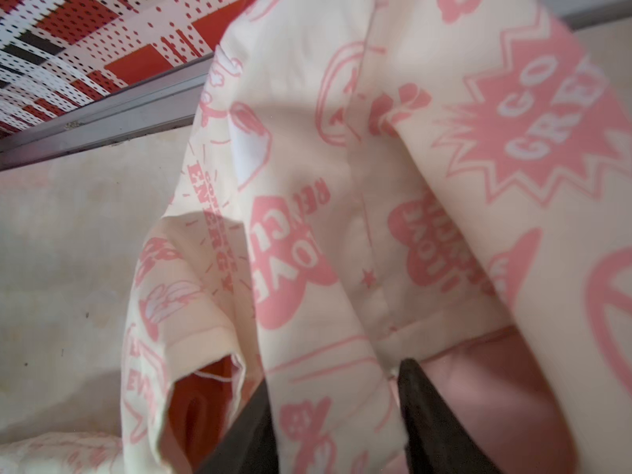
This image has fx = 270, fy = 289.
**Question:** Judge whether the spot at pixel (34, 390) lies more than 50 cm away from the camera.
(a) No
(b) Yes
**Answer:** (a) No

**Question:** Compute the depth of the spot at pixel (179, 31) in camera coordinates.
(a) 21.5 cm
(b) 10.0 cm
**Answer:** (a) 21.5 cm

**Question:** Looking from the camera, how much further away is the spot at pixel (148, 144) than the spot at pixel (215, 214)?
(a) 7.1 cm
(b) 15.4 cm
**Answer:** (a) 7.1 cm

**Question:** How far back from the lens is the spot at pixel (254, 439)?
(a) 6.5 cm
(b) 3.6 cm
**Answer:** (a) 6.5 cm

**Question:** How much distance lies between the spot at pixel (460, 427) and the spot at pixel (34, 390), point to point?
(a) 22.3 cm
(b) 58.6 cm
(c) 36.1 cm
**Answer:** (c) 36.1 cm

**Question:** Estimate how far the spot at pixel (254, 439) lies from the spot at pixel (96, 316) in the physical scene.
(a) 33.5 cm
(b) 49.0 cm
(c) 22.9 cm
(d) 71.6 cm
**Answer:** (c) 22.9 cm

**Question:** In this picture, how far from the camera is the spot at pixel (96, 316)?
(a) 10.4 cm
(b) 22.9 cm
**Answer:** (b) 22.9 cm

